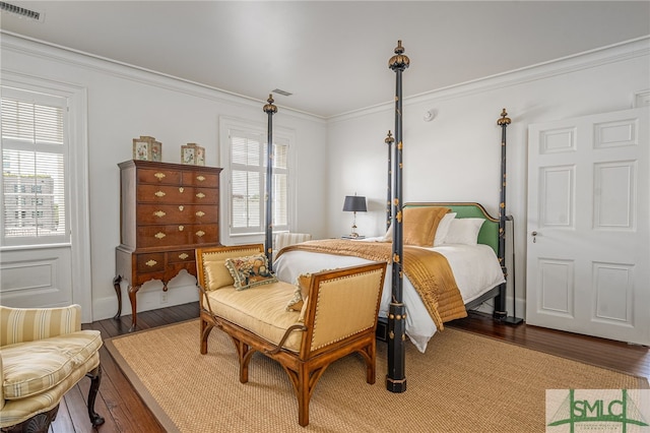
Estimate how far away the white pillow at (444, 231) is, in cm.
389.5
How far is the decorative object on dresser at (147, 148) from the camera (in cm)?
371.5
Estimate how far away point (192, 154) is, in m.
4.102
